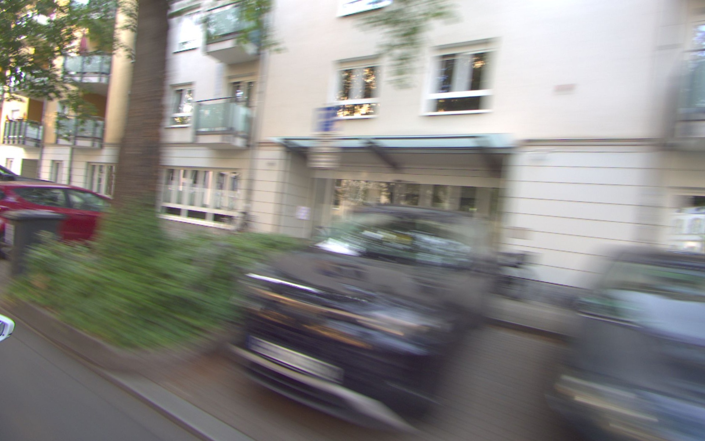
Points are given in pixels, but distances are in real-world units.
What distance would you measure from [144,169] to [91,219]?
5.16m

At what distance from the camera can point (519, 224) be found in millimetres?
7643

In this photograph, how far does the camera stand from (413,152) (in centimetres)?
880

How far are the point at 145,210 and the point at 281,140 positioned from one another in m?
6.48

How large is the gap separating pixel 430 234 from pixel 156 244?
12.3ft

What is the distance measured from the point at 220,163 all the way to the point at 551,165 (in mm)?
10045

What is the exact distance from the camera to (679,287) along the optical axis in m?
4.08

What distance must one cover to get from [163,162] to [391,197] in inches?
427

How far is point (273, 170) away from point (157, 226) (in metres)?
7.25

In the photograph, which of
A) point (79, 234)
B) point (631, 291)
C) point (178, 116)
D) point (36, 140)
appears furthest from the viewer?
point (36, 140)

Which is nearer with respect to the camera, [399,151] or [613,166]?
[613,166]

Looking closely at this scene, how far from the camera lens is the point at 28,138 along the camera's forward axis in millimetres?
21611

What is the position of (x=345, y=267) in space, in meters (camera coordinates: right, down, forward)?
(-0.07, 0.30, 3.06)

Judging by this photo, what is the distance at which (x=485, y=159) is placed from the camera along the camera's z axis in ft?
26.3

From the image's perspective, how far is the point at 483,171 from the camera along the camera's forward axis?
30.7 ft

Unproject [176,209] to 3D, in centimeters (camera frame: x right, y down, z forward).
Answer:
(-757, -85, 1538)

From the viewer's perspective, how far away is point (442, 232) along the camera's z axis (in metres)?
4.51

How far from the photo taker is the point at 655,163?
6.43 m

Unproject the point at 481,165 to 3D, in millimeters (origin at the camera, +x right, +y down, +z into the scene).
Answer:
(3248, -1604, 9258)

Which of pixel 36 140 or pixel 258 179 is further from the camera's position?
pixel 36 140

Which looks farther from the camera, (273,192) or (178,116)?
(178,116)

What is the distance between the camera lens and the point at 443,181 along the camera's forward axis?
9.90 m

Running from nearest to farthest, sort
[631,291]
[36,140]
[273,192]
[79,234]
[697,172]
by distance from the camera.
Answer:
[631,291] → [697,172] → [79,234] → [273,192] → [36,140]
